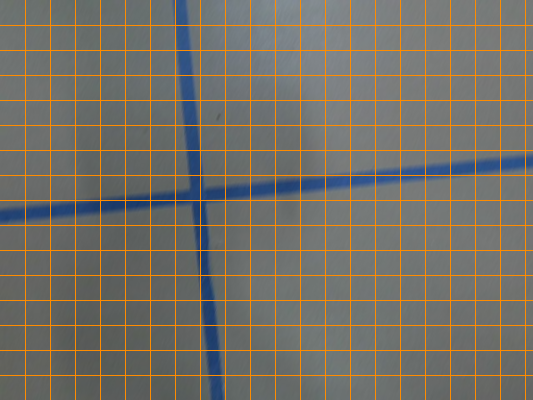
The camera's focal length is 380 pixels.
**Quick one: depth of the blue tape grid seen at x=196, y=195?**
Around 29 centimeters.

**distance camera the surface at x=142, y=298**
Around 29 centimeters.

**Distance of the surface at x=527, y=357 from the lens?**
Around 30 centimeters.

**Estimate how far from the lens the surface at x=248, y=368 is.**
Around 29 centimeters.

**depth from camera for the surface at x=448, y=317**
Around 30 centimeters.

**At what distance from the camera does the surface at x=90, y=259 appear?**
Around 29 centimeters.

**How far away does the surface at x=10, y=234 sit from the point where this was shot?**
Around 28 centimeters.

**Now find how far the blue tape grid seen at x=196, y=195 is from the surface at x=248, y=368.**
Around 14 centimeters.

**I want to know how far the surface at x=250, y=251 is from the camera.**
Around 29 centimeters.

